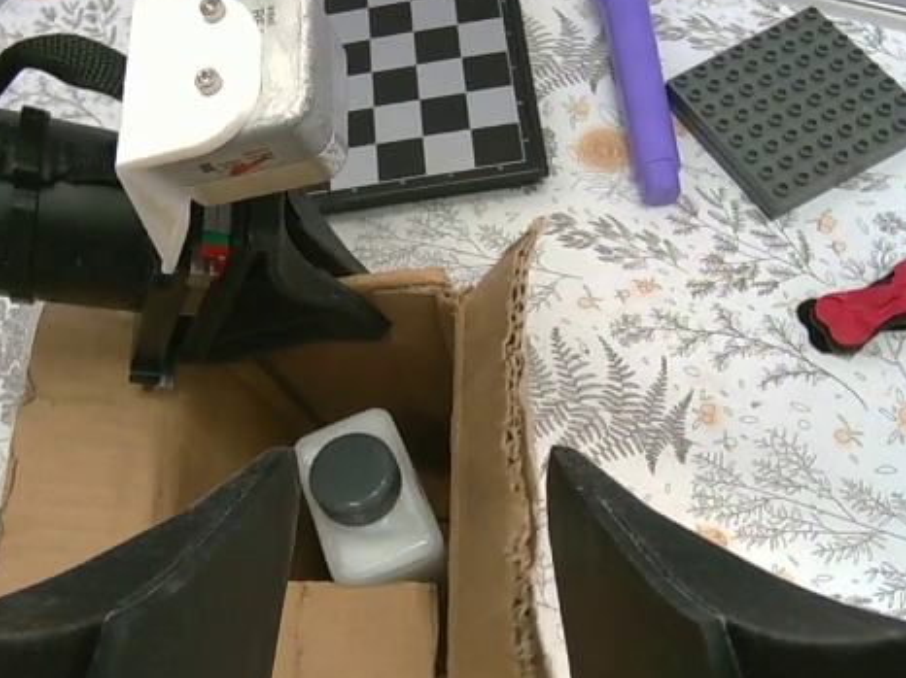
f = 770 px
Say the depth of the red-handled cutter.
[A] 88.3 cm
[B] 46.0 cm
[B] 46.0 cm
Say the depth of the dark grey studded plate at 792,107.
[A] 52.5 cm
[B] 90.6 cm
[A] 52.5 cm
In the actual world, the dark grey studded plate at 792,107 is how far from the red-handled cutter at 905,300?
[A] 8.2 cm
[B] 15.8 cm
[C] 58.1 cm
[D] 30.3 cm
[B] 15.8 cm
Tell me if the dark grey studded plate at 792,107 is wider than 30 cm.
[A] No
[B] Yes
[A] No
